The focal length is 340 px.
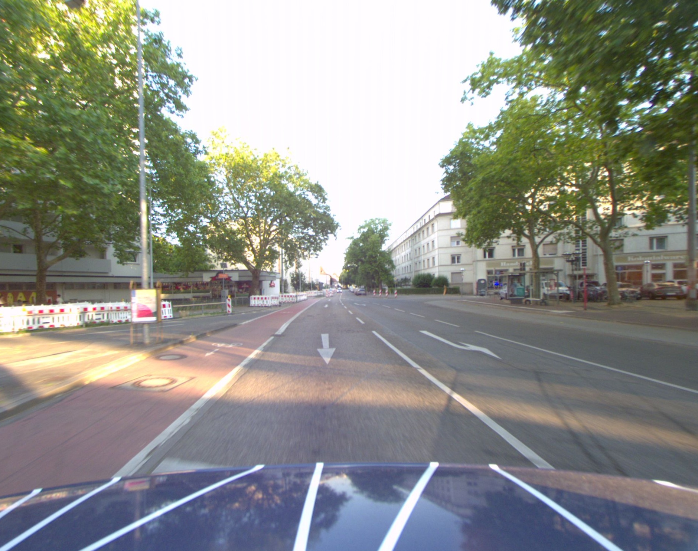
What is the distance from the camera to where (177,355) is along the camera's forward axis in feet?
27.9

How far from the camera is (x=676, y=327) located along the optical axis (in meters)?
13.8

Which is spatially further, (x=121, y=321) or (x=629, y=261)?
(x=629, y=261)

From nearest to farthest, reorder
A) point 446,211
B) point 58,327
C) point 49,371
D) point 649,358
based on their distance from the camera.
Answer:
point 49,371, point 649,358, point 58,327, point 446,211

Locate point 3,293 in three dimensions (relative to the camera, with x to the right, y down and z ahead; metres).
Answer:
(-29.48, 1.47, 26.31)

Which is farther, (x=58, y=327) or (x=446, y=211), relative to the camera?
(x=446, y=211)

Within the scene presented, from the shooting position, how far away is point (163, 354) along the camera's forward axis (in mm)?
8182

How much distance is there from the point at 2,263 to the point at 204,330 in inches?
1047

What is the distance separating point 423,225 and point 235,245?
47.8m

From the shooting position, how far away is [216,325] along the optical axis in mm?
16666

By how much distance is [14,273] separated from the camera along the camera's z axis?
89.0 ft

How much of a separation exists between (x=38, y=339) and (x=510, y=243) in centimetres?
4911

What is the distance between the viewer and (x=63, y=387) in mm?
5113

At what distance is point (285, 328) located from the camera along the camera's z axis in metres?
14.6

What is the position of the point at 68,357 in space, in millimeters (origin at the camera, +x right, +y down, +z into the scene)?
(-6931, 2022, 7670)

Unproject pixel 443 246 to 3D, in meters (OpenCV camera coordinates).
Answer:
(15.62, -4.68, 59.02)

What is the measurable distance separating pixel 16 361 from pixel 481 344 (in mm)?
12153

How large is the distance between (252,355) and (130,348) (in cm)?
329

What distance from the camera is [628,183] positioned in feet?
83.0

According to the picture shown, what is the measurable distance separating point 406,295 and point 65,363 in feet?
142

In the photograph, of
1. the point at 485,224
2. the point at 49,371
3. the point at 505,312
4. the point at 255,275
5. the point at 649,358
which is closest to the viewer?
the point at 49,371

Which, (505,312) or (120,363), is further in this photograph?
(505,312)

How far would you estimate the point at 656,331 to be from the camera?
43.8 feet
